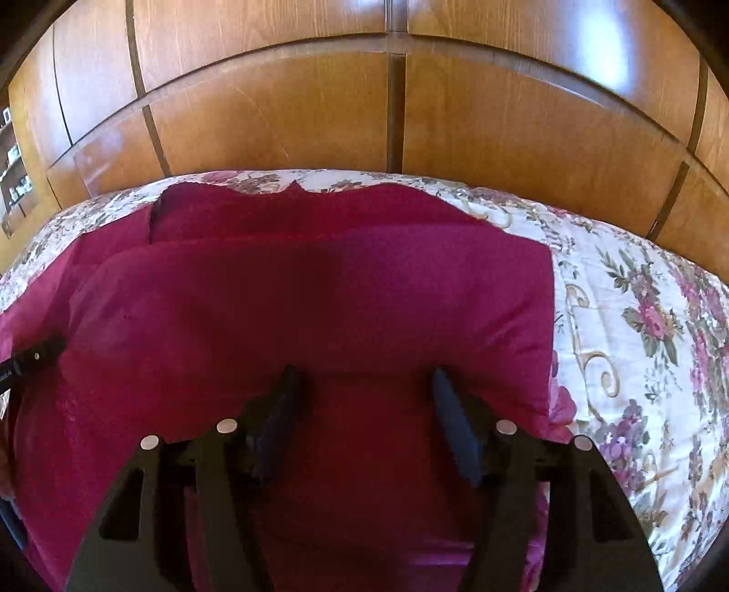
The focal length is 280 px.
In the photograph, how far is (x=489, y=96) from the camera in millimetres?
197

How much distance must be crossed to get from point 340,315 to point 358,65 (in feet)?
0.860

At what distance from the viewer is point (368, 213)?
14.7cm

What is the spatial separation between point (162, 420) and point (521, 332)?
15.9cm

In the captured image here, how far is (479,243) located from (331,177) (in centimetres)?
18.1

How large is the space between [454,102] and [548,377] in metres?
0.259

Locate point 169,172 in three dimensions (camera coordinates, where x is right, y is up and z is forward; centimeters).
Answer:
(-33.0, 22.6, 35.0)

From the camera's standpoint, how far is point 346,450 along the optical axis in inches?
3.58

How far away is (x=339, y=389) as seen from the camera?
10.5 centimetres

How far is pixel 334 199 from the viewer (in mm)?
157

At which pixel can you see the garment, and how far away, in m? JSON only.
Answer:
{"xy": [318, 296], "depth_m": 0.110}

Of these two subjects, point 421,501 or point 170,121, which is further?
point 170,121

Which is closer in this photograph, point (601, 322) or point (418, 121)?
point (601, 322)

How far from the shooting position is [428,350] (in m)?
0.108

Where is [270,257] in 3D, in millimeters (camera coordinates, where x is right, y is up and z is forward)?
(-40, 20, 113)

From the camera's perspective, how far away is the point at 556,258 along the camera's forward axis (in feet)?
0.510

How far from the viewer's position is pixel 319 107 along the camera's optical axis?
0.820 feet

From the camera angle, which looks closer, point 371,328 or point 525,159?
point 371,328

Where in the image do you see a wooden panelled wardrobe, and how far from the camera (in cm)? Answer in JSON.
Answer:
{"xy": [391, 109], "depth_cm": 23.8}
